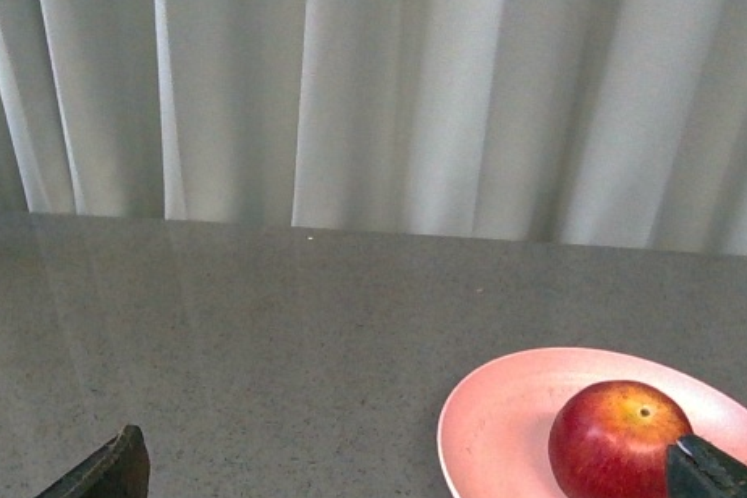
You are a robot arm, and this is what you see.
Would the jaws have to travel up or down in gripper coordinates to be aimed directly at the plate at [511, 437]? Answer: It's down in the gripper's frame.
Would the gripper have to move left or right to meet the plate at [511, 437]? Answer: For the plate at [511, 437], it's right.
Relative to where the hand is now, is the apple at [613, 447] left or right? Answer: Right, I think.
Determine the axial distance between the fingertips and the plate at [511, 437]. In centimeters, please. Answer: 26.7 centimeters along the approach axis.
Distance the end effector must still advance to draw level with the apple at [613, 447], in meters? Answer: 0.190 meters more.
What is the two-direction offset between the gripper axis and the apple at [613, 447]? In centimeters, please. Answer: Go 13.9 centimeters to the right and 16.6 centimeters down.
